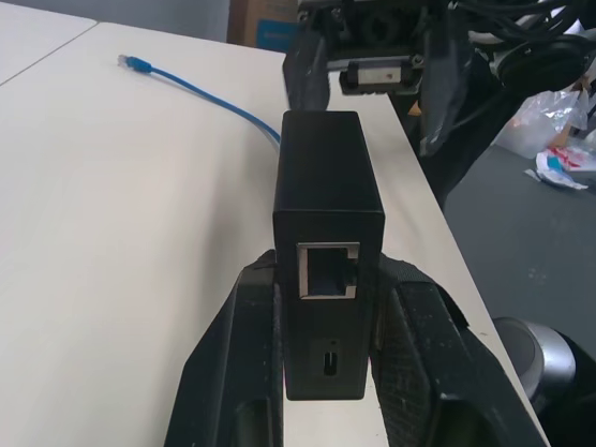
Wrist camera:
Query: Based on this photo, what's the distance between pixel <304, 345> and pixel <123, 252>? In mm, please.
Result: about 178 millimeters
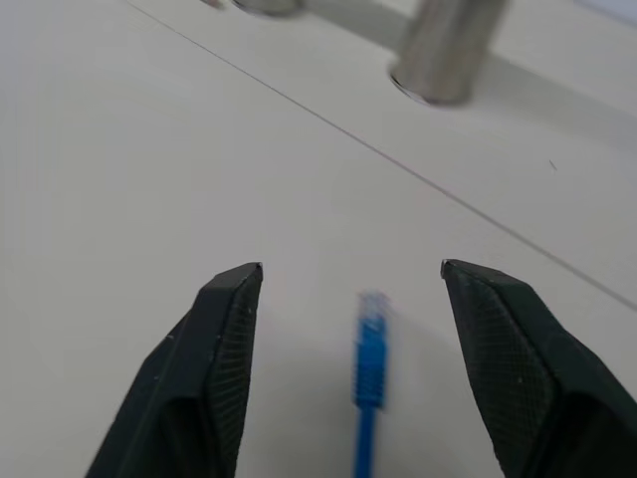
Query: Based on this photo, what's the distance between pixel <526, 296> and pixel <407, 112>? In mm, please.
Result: about 208 millimeters
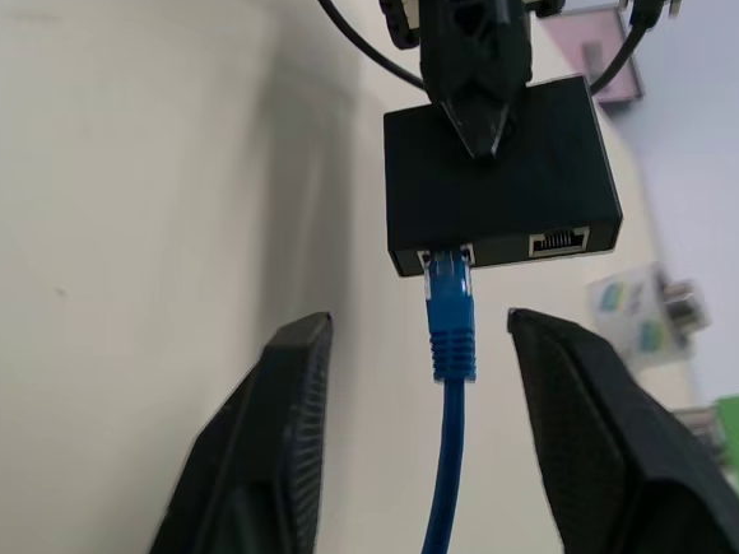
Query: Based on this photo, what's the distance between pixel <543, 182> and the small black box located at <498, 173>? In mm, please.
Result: about 12 millimeters
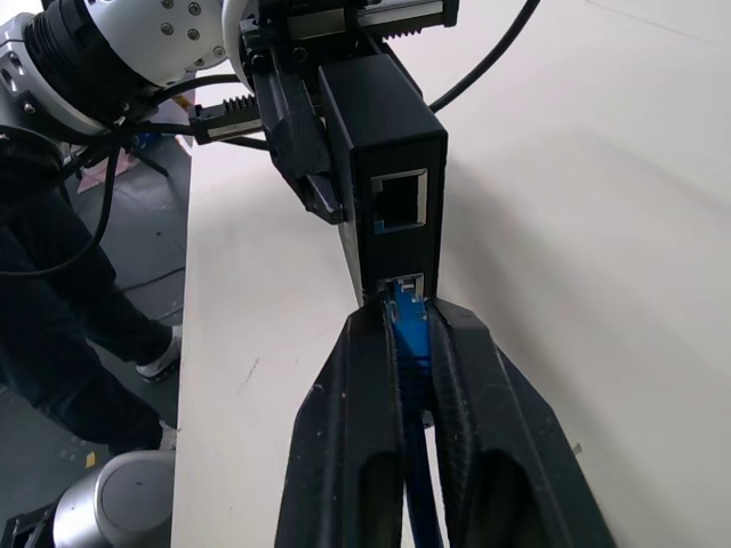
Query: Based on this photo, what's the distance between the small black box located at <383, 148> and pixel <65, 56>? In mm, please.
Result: about 205 millimeters
